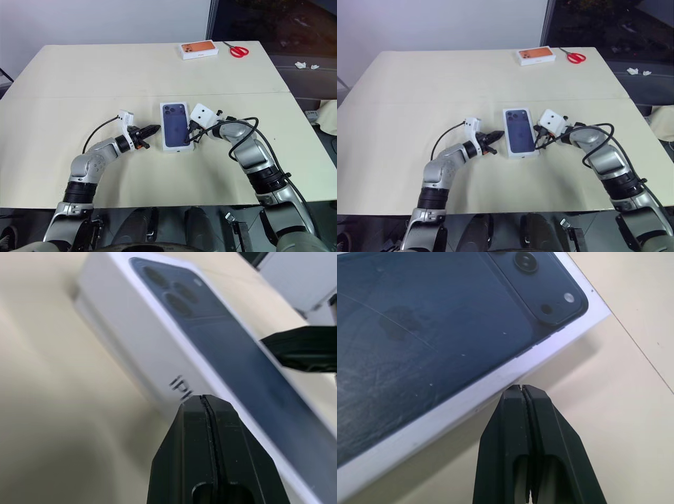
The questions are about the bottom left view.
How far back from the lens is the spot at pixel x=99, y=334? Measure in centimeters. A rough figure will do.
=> The camera is 14 centimeters from the spot at pixel x=99, y=334.
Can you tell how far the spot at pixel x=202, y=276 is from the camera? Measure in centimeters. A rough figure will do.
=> 19 centimeters or so.
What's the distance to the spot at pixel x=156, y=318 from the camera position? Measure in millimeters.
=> It's 113 millimeters away.
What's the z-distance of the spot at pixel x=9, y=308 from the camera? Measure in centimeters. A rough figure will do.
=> 13 centimeters.
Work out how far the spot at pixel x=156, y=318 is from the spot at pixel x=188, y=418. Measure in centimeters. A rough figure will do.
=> Approximately 6 centimeters.
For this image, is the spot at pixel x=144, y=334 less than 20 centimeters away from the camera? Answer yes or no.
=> Yes
